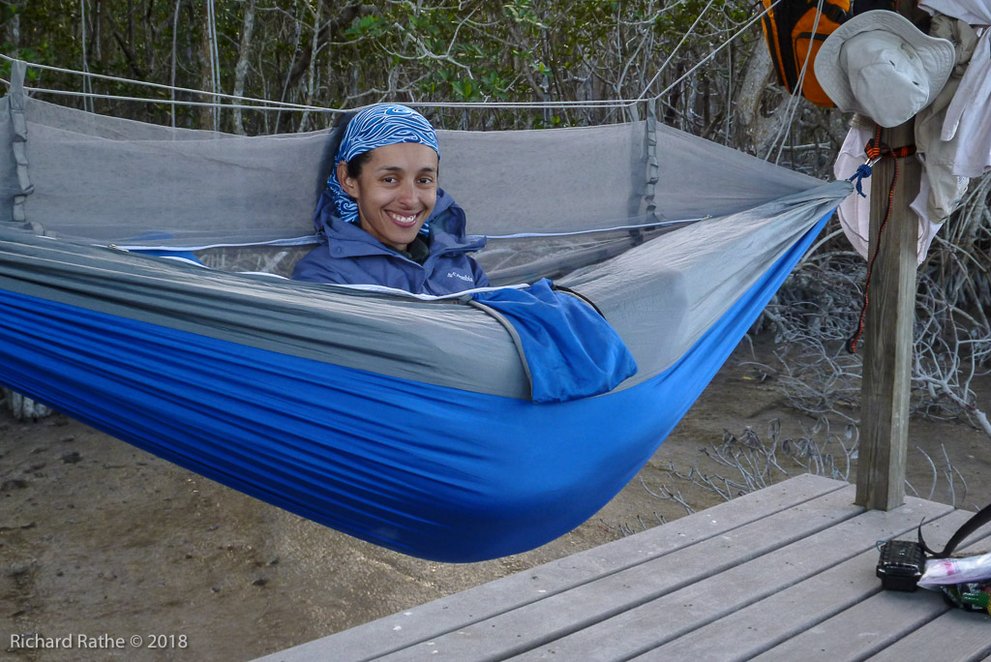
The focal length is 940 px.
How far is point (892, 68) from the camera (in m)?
1.837
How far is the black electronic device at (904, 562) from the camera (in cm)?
184.9
